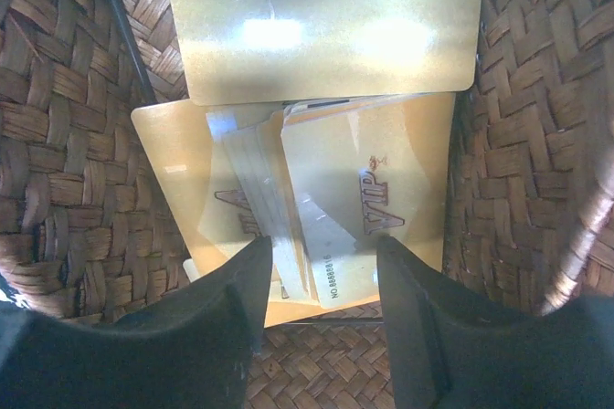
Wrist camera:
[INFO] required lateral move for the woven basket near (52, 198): left
